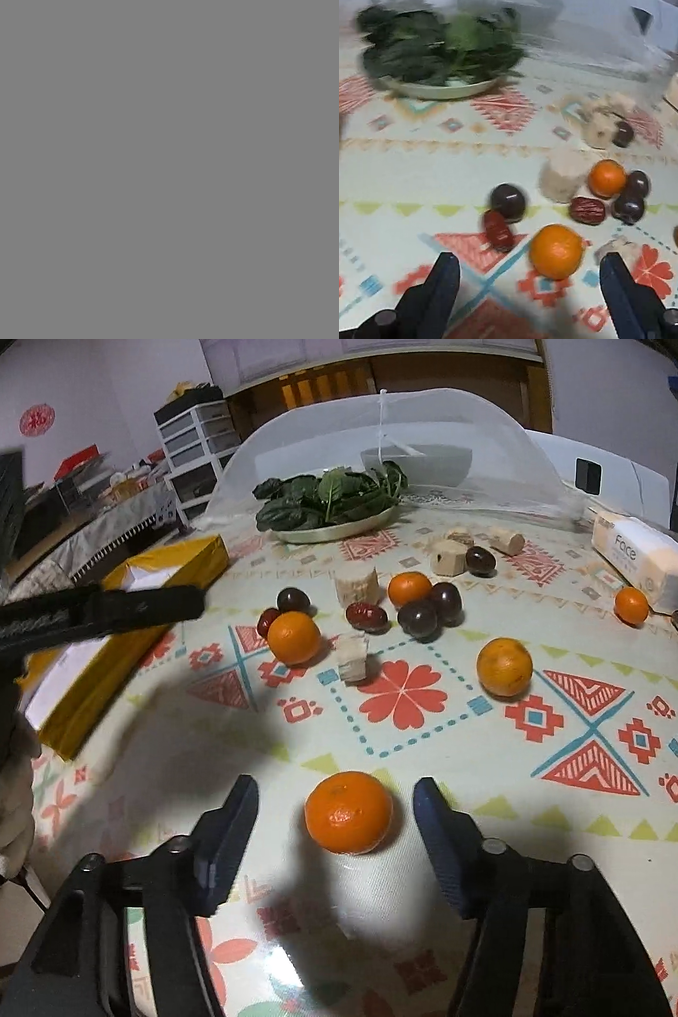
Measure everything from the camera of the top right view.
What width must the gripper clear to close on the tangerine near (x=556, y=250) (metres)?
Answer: 0.034 m
